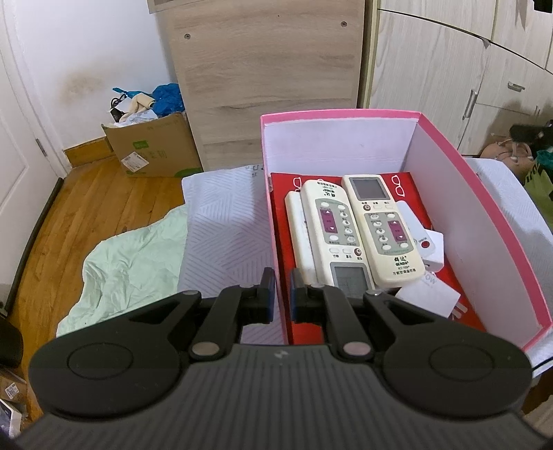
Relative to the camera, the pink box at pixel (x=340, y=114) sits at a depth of 10.9 inches.
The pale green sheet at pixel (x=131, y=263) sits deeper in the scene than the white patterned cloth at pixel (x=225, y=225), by 13.0 inches.
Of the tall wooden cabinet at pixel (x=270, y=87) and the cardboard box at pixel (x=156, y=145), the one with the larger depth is the cardboard box.
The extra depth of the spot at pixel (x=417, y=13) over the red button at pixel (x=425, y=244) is 5.9 inches.
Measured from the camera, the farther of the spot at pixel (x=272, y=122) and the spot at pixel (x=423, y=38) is the spot at pixel (x=423, y=38).
